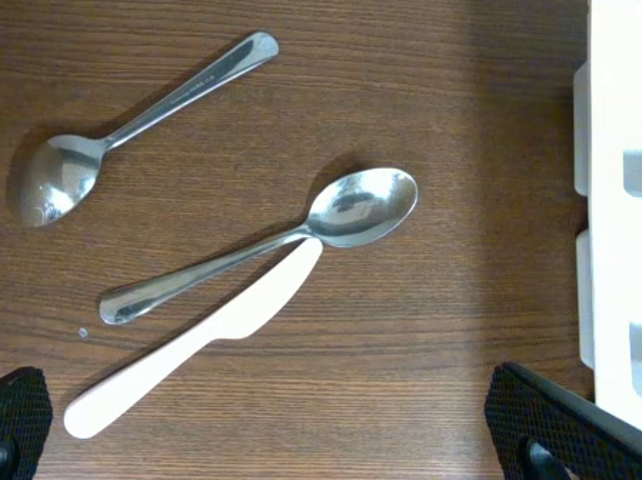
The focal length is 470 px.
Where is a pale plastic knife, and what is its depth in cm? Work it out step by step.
Pixel: (103, 403)
Endpoints: (69, 430), (316, 261)
Span in the image = sqrt((316 - 69)**2 + (430 - 261)**2) = 299 px
Real span ~ 17.1 cm
Depth = focal length * real span / span in the image = 470 * 17.1 / 299 = 26.9 cm
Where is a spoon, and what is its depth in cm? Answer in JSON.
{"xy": [366, 202], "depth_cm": 27.8}
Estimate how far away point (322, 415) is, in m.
0.27
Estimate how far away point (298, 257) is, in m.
0.27
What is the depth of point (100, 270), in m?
0.27
